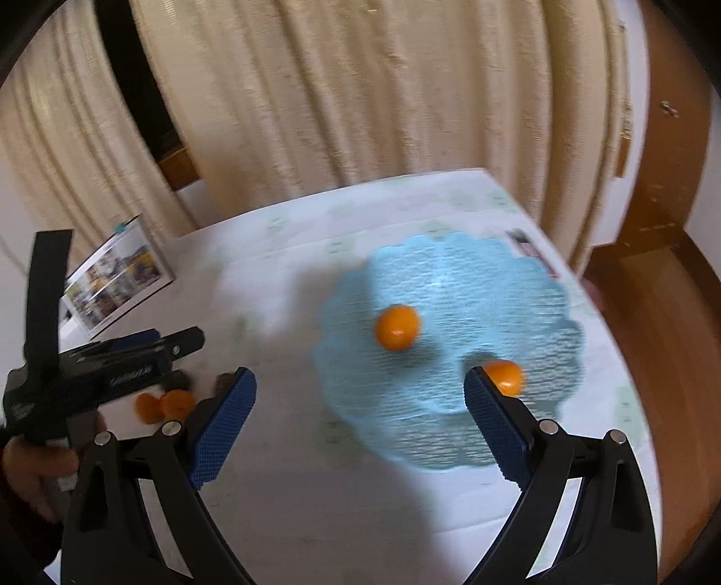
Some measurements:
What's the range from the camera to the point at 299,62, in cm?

Somewhere near 45.6 centimeters.

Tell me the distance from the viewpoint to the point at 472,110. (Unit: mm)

Close to 539 millimeters.

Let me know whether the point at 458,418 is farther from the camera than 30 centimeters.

no

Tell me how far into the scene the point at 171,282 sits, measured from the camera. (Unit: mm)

Its depth is about 432 millimeters.

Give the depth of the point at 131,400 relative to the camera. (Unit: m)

0.277 meters, roughly.

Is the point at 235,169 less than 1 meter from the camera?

yes

